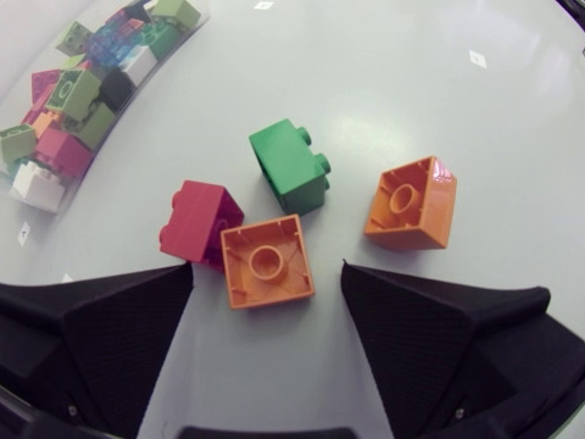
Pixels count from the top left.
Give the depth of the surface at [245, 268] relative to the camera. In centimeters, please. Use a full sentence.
The surface at [245, 268] is at a depth of 10.9 cm.

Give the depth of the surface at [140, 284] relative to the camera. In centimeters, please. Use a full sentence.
The surface at [140, 284] is at a depth of 6.5 cm.

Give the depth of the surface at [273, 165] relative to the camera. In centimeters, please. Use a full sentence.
The surface at [273, 165] is at a depth of 10.5 cm.

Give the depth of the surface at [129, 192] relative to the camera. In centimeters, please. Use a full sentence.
The surface at [129, 192] is at a depth of 14.5 cm.

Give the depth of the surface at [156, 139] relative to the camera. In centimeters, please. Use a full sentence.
The surface at [156, 139] is at a depth of 15.6 cm.

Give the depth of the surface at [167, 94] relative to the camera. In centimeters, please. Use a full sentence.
The surface at [167, 94] is at a depth of 16.9 cm.

